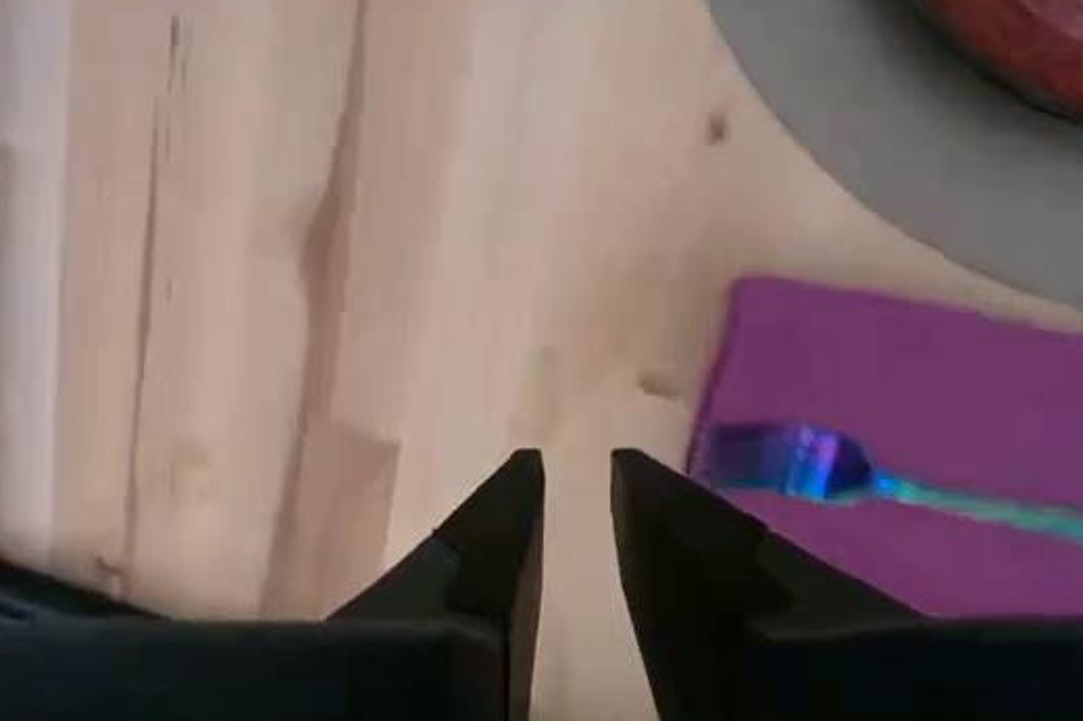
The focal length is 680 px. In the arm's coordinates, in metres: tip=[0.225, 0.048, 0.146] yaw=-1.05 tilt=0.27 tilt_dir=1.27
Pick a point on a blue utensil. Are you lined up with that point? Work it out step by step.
Blue utensil: pixel (804, 461)
Spot straight below the gripper: (618, 350)
Offset right in the image ≈ 0.068 m
Offset up in the image ≈ -0.038 m
Image right, in the arm's axes = (cos(yaw), sin(yaw)) = (cos(-1.05), sin(-1.05)) = (0.498, -0.867)
Image up, in the arm's axes = (-sin(yaw), cos(yaw)) = (0.867, 0.498)
Move = offset right · image right + offset up · image up = 0.068 · (0.498, -0.867) + (-0.038) · (0.867, 0.498) = (0.001, -0.078) m
New position = tip + move = (0.225, 0.048) + (0.001, -0.078) = (0.226, -0.030) m
Length of the move = √(0.001² + (-0.078)²) = 0.078 m
Lined up (within 0.02 m)? 0.078 ≥ 0.02, so no
